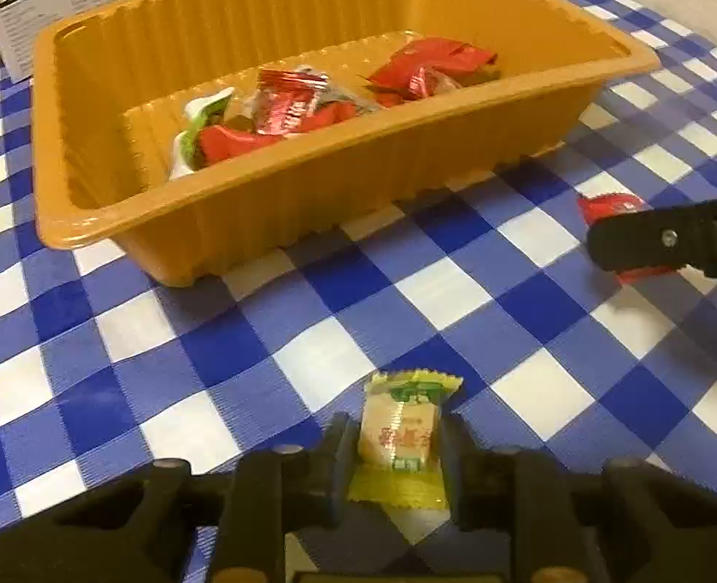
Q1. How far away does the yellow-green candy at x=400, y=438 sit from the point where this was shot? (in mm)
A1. 145mm

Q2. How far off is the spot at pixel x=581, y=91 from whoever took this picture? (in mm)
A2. 227mm

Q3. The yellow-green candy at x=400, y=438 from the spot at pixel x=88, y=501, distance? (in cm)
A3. 8.8cm

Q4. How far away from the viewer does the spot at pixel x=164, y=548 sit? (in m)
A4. 0.074m

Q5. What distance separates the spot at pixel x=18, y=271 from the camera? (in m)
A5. 0.220m

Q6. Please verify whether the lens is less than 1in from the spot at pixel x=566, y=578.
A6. No

